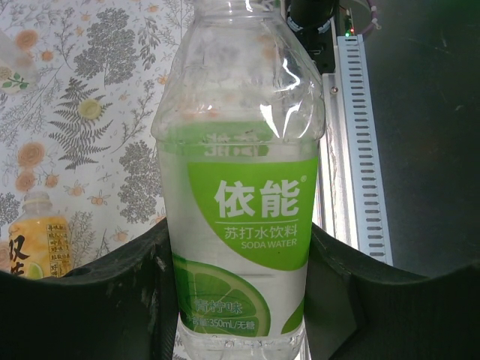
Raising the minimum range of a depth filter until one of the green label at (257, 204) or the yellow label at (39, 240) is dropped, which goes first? the green label
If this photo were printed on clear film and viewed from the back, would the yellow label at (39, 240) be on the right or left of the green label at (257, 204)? right
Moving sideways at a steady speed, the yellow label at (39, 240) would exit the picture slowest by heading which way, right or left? right
